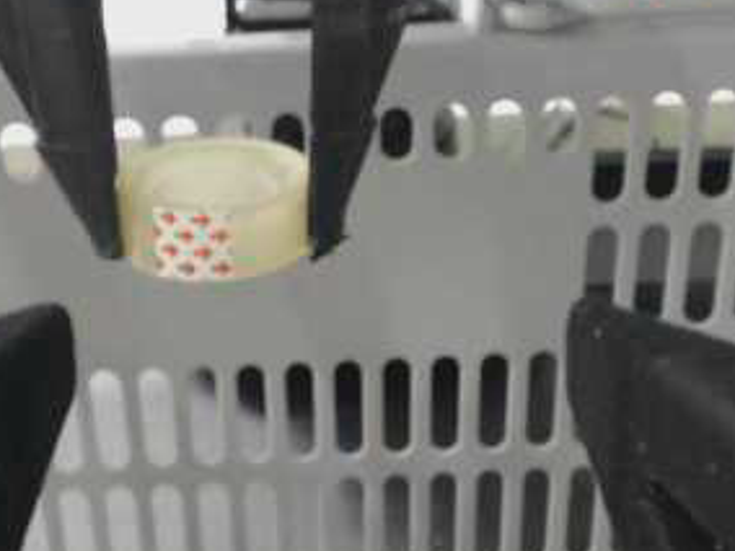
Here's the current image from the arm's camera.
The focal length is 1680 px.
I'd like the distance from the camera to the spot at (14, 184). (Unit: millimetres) Approx. 386 mm
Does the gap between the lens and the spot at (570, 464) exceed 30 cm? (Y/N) Y
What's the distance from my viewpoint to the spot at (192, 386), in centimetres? Approx. 39.0 cm
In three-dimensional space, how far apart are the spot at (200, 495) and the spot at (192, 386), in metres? Approx. 0.031 m
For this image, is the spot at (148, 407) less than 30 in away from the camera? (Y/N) Y
